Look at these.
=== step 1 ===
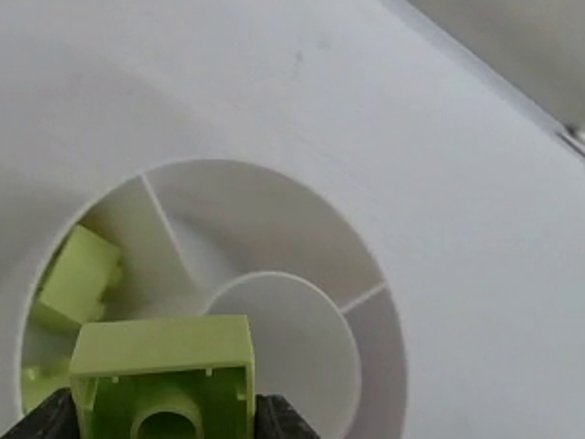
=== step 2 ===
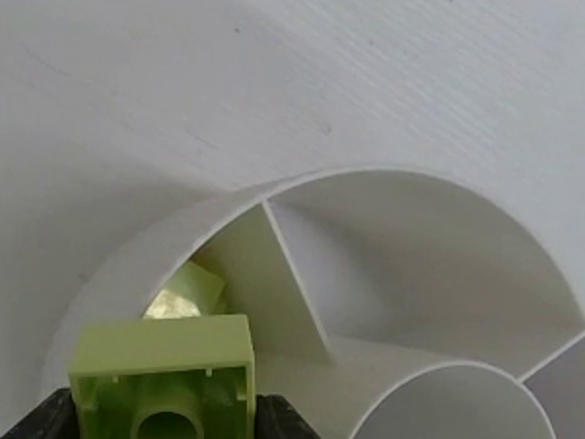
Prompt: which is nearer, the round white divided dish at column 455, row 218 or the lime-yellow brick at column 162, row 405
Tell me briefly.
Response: That would be the lime-yellow brick.

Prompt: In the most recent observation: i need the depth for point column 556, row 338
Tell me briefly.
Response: Maybe 210 millimetres.

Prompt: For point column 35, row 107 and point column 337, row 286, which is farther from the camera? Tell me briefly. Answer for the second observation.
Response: Point column 337, row 286, it's more distant.

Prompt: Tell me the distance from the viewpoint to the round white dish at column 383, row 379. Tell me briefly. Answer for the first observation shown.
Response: I'd say 289 millimetres.

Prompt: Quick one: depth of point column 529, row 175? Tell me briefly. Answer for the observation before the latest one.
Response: I'd estimate 498 millimetres.

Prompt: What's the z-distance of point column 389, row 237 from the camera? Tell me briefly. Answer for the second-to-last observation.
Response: The depth is 422 millimetres.

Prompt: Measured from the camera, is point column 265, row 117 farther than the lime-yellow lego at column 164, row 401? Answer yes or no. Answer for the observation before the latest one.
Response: Yes.

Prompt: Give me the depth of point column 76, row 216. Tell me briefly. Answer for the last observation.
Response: About 240 millimetres from the camera.

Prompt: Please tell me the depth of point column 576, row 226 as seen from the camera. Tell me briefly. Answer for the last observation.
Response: The depth is 344 millimetres.

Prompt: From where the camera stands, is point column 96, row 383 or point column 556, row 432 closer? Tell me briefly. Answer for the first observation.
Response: The nearer one is point column 96, row 383.

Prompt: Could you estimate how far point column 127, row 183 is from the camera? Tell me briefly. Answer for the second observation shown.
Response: 249 millimetres or so.

